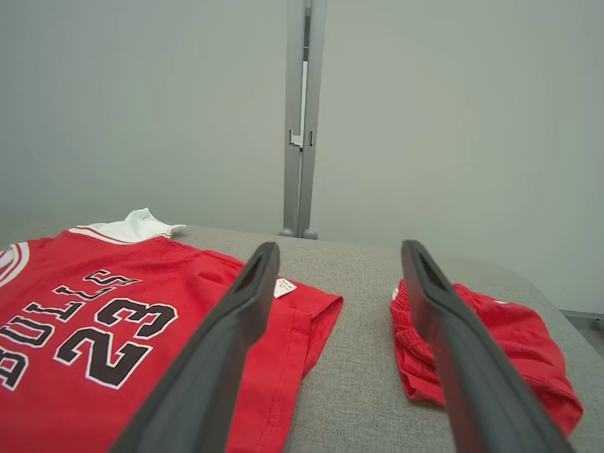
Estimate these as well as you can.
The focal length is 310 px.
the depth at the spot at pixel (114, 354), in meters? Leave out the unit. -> 0.266
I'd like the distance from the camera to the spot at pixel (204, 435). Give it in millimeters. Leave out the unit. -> 59
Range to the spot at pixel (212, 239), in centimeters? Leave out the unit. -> 47.4
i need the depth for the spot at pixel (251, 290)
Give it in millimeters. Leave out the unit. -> 87
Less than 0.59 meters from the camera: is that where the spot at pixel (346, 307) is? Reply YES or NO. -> YES.
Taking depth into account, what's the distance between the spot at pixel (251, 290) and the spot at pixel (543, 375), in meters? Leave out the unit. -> 0.266
